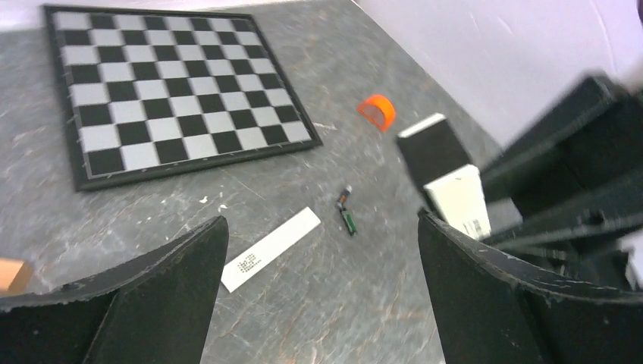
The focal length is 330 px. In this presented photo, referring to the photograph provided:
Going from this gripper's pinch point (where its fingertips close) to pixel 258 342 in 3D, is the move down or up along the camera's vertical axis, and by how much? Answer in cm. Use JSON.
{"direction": "down", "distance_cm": 15.1}

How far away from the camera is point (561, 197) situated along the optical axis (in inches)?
7.91

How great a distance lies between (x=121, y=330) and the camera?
72mm

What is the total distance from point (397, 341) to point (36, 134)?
19.58 inches

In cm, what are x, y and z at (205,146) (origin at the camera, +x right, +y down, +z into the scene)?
(-15.9, -4.8, 42.8)

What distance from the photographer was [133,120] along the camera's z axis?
16.22 inches

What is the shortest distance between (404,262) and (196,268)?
396mm

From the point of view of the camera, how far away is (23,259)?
315 millimetres

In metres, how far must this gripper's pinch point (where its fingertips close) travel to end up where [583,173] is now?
0.156

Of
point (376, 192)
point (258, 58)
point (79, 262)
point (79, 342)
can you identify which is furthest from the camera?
point (258, 58)

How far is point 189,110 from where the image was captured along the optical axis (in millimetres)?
450

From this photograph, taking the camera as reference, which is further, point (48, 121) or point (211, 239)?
point (48, 121)

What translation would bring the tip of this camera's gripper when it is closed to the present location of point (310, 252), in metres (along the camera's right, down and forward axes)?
(-0.019, 0.071, 0.275)

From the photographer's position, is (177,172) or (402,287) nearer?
(177,172)

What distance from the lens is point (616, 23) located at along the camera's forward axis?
0.540m

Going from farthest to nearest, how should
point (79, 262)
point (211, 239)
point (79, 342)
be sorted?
point (79, 262)
point (211, 239)
point (79, 342)

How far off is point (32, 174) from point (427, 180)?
16.97 inches

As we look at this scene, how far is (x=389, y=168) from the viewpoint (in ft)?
1.824

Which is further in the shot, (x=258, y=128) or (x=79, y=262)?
(x=258, y=128)

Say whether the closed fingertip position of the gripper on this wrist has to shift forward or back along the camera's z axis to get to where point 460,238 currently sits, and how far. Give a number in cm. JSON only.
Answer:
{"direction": "back", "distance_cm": 3.6}

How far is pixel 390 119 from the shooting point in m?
0.592

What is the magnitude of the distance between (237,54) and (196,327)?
0.517m

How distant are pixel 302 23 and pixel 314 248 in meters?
0.505

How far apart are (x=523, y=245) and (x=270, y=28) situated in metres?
0.620

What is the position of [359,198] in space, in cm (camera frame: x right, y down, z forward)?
(5.0, 2.3, 50.0)

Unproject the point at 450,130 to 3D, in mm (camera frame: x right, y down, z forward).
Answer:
(48, -20, 126)

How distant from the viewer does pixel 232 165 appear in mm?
451
